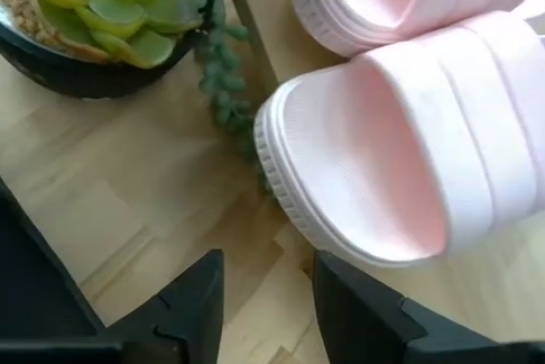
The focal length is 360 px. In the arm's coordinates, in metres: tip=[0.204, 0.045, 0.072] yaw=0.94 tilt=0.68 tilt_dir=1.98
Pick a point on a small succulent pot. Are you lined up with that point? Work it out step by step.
Small succulent pot: pixel (76, 78)
Where the gripper would land if lowered vertically: (194, 277)
Offset right in the image ~ -0.065 m
Offset up in the image ~ 0.075 m
Image right, in the arm's axes = (cos(yaw), sin(yaw)) = (cos(0.94), sin(0.94)) = (0.590, 0.808)
Image up, in the arm's axes = (-sin(yaw), cos(yaw)) = (-0.808, 0.590)
Move = offset right * image right + offset up * image up = -0.065 * (0.590, 0.808) + 0.075 * (-0.808, 0.590) = (-0.099, -0.008) m
Goal = tip + move = (0.204, 0.045) + (-0.099, -0.008) = (0.105, 0.037) m
Distance to move = sqrt((-0.099)**2 + (-0.008)**2) = 0.099 m
Lined up (within 0.02 m)? 0.099 >= 0.02, so no
